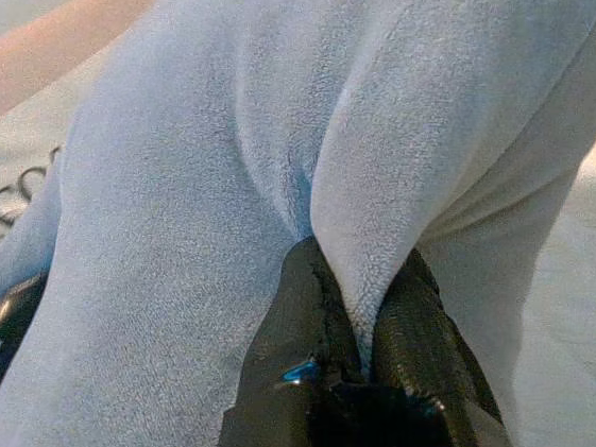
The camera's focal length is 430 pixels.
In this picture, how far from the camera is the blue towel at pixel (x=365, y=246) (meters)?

0.071 meters

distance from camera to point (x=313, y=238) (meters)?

0.085 meters

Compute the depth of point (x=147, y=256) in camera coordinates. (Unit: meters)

0.106 meters

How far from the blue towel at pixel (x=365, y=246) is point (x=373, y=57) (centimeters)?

3.4 centimeters

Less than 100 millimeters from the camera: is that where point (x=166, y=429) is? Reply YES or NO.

YES

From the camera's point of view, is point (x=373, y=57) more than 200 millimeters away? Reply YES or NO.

NO

